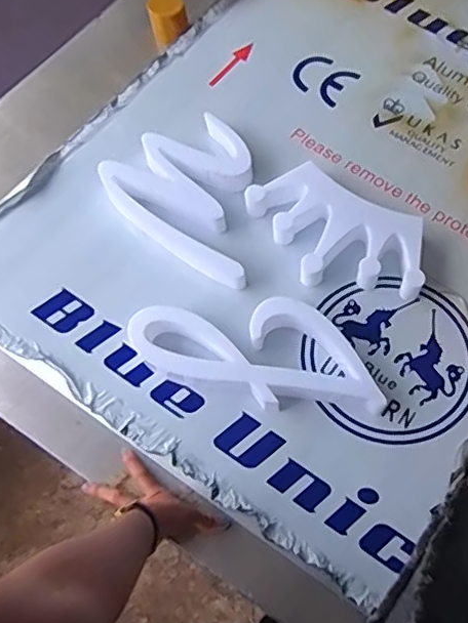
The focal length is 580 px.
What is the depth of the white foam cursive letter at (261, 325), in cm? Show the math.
Endpoints: (128, 344), (359, 356)
Physical span ≈ 30.6 cm
Span in pixels = √((359 − 128)² + (356 − 344)²) = 231 px
Depth = focal length × physical span / span in pixels = 580 × 30.6 / 231 = 76.8 cm
